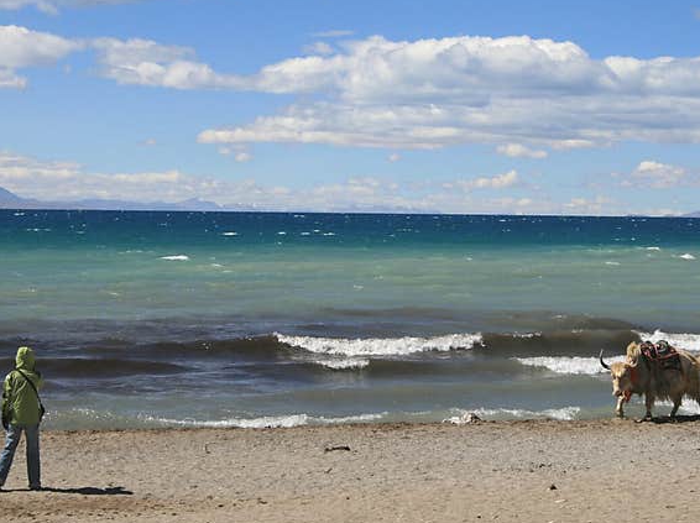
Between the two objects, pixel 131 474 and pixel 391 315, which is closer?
pixel 131 474

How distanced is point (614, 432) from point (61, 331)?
17525 mm

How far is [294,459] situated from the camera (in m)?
14.3

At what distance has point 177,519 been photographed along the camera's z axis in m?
10.5

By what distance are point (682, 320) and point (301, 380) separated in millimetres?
15560

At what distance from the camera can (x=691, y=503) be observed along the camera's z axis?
10.8 metres

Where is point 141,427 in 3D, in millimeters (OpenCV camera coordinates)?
(-3405, 2716, 17655)

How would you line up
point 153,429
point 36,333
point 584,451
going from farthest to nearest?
point 36,333 → point 153,429 → point 584,451

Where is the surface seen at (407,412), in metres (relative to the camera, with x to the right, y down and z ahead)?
(1.05, 2.73, 19.15)

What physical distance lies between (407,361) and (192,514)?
14.3 metres

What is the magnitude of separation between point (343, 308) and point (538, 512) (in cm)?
2533

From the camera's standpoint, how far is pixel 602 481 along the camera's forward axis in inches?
479

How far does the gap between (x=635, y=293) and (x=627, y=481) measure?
3151 cm

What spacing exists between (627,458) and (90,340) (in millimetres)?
17004

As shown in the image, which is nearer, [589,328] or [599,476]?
[599,476]

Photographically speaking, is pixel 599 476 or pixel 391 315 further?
pixel 391 315

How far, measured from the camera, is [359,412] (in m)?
19.3

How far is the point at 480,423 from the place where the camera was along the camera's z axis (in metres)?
17.3

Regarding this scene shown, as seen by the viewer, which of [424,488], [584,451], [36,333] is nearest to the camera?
[424,488]

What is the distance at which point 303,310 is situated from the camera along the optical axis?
3515 cm

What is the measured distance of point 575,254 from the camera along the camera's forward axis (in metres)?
77.0

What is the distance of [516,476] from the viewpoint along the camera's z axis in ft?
41.6

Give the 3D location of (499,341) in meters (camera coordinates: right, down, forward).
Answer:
(3.92, 2.12, 27.58)
